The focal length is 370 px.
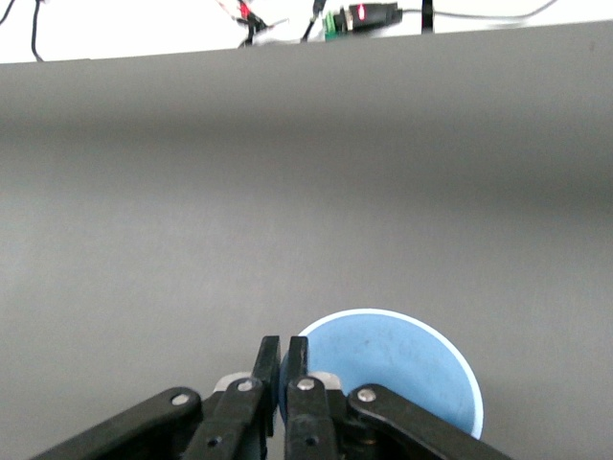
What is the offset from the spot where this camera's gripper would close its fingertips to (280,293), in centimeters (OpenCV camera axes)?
(-1.8, -0.5, 19.0)

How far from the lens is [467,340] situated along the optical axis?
12.17 inches

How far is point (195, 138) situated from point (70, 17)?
12.77 inches

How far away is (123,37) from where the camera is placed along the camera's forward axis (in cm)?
50.8

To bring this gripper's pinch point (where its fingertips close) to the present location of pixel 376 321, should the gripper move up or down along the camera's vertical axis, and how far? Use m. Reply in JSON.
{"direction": "up", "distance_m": 0.024}

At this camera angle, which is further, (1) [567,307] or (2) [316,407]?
(1) [567,307]

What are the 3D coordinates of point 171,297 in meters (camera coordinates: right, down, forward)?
(-0.140, 0.064, 0.377)

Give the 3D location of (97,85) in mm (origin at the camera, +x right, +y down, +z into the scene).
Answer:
(-281, -196, 487)

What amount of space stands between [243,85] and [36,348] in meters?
0.368

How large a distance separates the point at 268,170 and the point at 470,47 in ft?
0.816

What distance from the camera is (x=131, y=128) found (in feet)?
1.486

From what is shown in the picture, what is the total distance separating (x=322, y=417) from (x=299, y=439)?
1.1cm

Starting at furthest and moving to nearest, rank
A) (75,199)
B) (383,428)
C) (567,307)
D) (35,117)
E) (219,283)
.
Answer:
(35,117) → (75,199) → (219,283) → (567,307) → (383,428)

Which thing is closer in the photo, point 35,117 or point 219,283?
point 219,283

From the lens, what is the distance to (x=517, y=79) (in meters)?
0.366

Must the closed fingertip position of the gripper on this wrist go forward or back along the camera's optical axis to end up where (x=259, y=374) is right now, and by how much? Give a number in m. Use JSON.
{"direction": "back", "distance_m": 0.034}

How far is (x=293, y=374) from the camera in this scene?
0.130 m

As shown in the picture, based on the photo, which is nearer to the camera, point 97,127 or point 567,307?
point 567,307

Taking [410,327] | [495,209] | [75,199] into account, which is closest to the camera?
[410,327]

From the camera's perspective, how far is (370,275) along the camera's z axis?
0.342 m

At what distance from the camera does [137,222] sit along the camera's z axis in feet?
1.351

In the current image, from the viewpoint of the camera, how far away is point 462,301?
319 millimetres

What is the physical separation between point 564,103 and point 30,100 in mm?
649

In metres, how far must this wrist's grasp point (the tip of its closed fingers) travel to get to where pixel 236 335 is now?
0.199

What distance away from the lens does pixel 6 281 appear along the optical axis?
426mm

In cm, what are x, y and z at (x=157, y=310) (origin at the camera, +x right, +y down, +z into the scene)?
(-15.5, 7.7, 37.6)

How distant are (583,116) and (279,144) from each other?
0.966 feet
